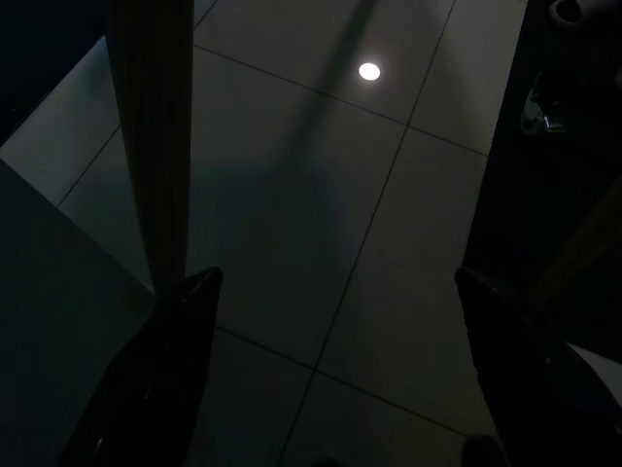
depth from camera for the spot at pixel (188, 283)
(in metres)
The distance between the lens and the spot at pixel (188, 283) is 0.098 m.
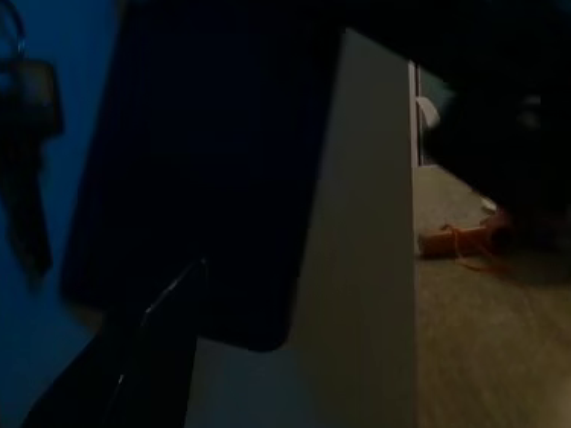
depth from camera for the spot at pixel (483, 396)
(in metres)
The distance between the lens and the spot at pixel (483, 396) is 0.441 m.
